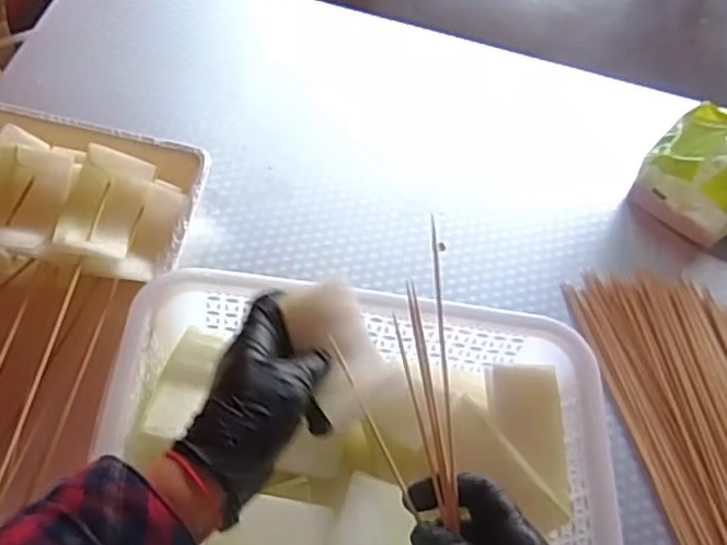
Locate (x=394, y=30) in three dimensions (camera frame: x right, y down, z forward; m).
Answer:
(0.029, -0.249, 0.745)

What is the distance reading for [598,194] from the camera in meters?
0.676

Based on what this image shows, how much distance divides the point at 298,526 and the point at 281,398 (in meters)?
0.130

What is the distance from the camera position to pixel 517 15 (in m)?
1.717

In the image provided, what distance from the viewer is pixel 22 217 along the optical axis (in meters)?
0.477

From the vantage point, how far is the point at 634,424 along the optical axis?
0.548 metres

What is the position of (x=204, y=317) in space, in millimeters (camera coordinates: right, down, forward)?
(-117, 34, 498)

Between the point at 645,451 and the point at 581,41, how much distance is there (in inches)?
54.93

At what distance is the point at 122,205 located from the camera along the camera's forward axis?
49.5cm

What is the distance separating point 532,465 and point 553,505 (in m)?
0.027

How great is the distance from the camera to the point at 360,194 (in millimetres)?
625

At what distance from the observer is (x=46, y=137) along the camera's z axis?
499 mm

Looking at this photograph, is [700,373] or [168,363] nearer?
[168,363]

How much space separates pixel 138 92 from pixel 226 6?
0.144m

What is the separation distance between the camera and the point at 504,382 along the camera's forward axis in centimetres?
48.9

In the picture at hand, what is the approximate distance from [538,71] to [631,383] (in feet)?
1.180

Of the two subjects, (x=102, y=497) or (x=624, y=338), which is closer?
(x=102, y=497)

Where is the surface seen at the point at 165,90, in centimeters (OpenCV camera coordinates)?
(-18.8, -17.0, 65.4)

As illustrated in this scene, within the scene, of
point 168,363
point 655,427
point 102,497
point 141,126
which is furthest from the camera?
point 141,126

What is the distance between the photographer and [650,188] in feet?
2.133

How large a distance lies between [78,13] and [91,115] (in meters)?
0.128

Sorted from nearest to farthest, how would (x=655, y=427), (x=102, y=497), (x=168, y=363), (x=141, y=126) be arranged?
(x=102, y=497)
(x=168, y=363)
(x=655, y=427)
(x=141, y=126)
